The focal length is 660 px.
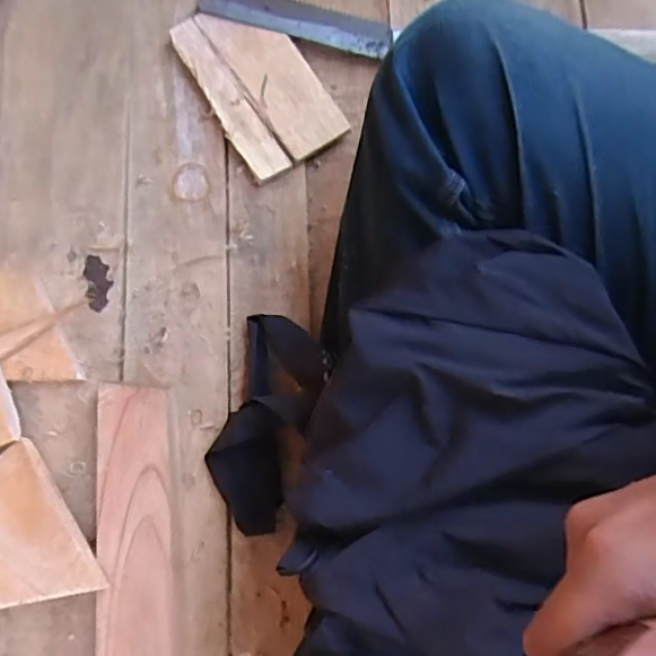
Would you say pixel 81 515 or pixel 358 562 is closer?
pixel 358 562

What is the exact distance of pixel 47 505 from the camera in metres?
0.519

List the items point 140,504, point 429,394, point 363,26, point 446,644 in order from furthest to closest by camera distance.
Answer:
point 363,26, point 140,504, point 429,394, point 446,644

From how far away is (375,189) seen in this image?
43.8 centimetres

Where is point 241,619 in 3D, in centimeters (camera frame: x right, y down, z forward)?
(-7.0, 23.1, 54.1)

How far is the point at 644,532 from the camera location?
0.727 feet

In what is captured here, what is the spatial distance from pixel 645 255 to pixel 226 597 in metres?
0.399

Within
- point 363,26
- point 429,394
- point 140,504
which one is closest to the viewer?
point 429,394

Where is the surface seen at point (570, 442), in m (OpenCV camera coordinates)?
(0.129, 0.060, 0.362)

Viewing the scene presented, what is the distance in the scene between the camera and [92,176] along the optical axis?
0.593 meters

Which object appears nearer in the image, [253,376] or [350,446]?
[350,446]

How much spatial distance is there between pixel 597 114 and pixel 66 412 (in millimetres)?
462

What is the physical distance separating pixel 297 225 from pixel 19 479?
0.313 meters

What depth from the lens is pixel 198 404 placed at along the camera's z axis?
0.559m

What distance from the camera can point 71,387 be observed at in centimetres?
56.2

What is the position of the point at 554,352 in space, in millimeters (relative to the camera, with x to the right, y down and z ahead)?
(128, 13, 378)

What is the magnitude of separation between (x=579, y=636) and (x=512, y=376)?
0.551 ft

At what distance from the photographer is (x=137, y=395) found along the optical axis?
0.533 metres

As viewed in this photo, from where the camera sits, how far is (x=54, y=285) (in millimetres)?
583

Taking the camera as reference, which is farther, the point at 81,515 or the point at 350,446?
the point at 81,515

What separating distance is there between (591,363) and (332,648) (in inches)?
8.15

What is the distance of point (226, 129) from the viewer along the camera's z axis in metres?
0.589

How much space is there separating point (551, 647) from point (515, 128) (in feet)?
0.916
